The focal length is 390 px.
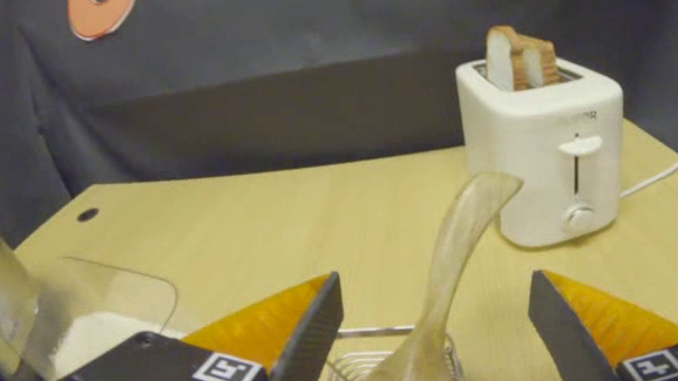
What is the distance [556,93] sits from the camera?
10.67 inches

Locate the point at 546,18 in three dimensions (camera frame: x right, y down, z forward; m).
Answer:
(0.261, -0.252, 0.400)

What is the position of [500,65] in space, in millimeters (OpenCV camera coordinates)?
(167, -149, 360)

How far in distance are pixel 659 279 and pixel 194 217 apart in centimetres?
59.7

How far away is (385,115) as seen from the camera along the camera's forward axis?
566 mm

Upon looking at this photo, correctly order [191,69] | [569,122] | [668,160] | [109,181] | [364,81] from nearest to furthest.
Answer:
[569,122]
[668,160]
[364,81]
[191,69]
[109,181]

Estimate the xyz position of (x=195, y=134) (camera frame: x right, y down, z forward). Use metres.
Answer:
(-0.278, -0.111, 0.696)

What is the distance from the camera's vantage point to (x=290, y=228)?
1.583ft

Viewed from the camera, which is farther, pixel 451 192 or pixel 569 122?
pixel 451 192

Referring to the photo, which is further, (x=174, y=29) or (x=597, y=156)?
(x=174, y=29)

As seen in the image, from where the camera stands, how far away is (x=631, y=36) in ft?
1.240

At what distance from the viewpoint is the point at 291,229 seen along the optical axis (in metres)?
0.482

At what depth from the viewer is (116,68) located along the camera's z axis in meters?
0.669

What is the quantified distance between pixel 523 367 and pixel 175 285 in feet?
1.217

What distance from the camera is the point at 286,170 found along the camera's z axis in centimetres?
66.6

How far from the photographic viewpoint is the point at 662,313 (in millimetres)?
197

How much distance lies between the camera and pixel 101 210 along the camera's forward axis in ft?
2.300

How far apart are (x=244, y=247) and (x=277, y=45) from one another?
0.331m

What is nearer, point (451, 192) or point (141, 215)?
point (451, 192)

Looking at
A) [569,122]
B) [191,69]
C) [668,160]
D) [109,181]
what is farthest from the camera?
[109,181]

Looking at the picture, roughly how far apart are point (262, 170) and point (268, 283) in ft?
1.186

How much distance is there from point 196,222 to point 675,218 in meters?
0.614

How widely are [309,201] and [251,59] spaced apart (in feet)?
0.864
